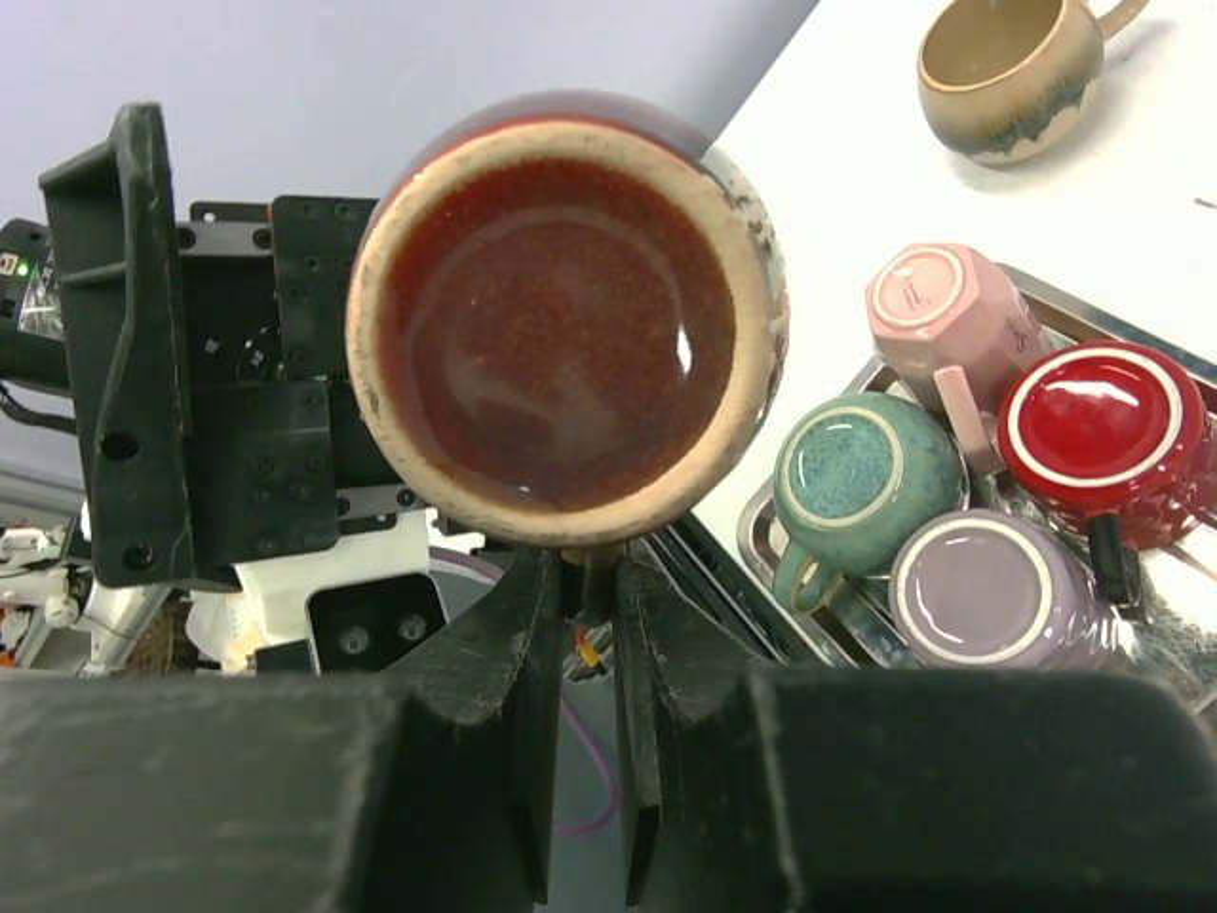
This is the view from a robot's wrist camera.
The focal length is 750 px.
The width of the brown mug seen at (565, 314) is 57 millimetres.
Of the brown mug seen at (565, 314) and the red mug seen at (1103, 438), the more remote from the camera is the red mug.
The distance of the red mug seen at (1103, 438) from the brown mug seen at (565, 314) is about 329 millimetres.
